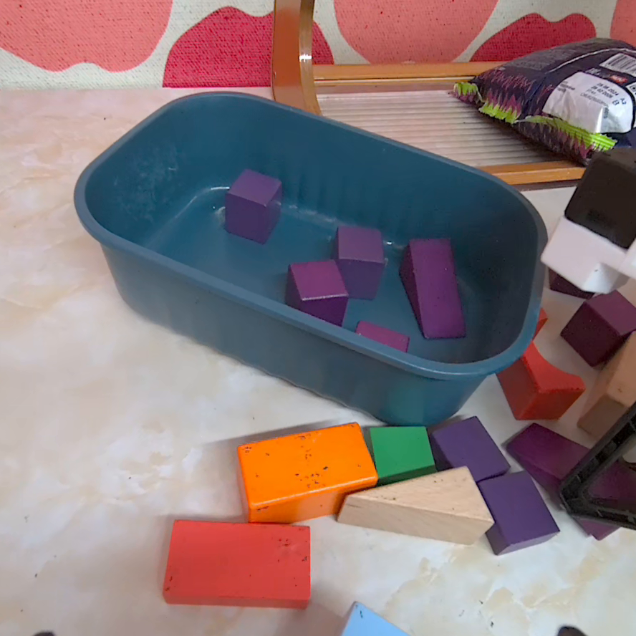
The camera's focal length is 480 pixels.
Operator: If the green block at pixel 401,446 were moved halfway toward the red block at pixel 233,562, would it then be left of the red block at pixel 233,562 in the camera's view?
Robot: No
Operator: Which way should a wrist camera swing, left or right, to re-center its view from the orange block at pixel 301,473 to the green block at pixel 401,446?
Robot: Right
